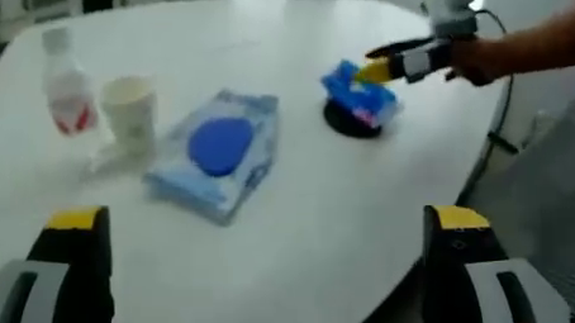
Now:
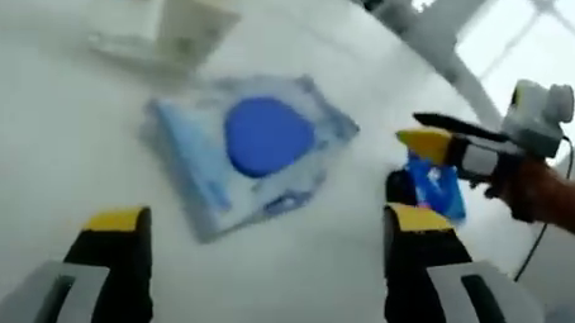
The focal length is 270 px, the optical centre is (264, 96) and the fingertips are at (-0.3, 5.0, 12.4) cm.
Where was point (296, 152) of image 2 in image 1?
[246, 140]
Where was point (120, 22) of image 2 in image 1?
[90, 145]
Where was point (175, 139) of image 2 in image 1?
[171, 183]
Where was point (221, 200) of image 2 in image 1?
[218, 197]
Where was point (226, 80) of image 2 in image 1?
[174, 131]
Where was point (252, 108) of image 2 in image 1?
[201, 134]
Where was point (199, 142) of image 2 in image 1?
[184, 176]
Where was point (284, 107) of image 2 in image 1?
[219, 119]
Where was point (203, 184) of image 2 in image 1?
[202, 195]
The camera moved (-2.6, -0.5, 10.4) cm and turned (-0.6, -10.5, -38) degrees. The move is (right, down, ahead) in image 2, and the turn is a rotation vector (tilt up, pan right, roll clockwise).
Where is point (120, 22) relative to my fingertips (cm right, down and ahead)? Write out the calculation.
Match in image 1: (90, 145)
Lens distortion: too large to triangulate
Depth by eye ≈ 19.4 cm
Right of the camera ≈ -11.9 cm
Down from the camera ≈ -6.1 cm
Offset = (right, down, depth) - fingertips = (-11.9, -6.1, 19.4) - (-0.3, 5.0, 12.4) = (-11.6, -11.1, 7.0) cm
Between the fingers? no
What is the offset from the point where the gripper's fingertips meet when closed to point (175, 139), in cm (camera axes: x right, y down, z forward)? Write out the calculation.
Match in image 1: (171, 183)
Lens distortion: too large to triangulate
Depth by eye ≈ 17.9 cm
Right of the camera ≈ -6.2 cm
Down from the camera ≈ 3.0 cm
Offset = (right, down, depth) - fingertips = (-6.2, 3.0, 17.9) - (-0.3, 5.0, 12.4) = (-5.9, -2.0, 5.5) cm
Between the fingers? no
